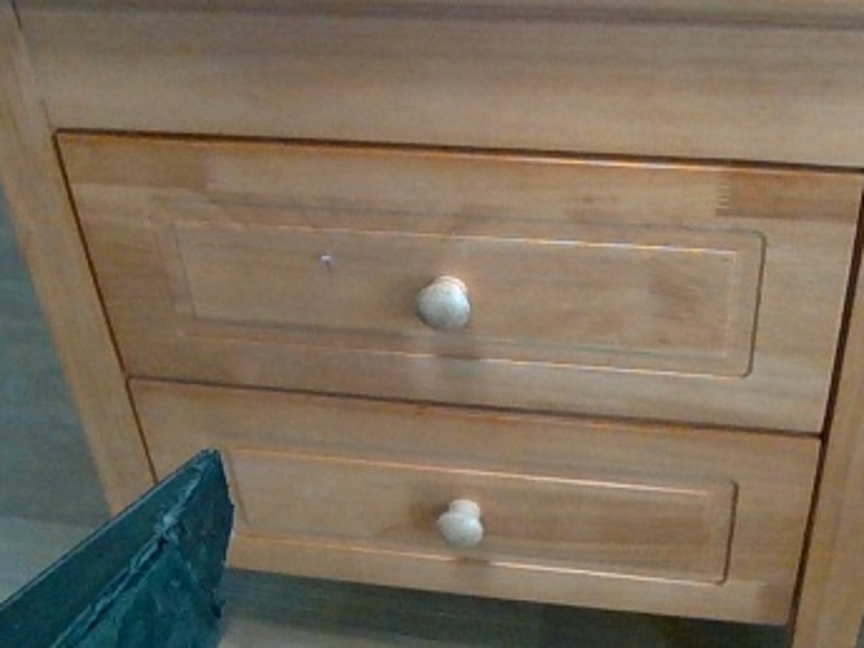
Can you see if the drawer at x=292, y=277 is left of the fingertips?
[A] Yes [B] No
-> A
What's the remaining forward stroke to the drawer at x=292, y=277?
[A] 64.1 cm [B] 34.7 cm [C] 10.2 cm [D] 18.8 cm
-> B
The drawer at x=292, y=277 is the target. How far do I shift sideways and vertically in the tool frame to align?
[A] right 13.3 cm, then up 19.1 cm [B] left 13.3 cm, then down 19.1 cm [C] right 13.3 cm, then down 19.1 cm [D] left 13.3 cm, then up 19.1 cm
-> B
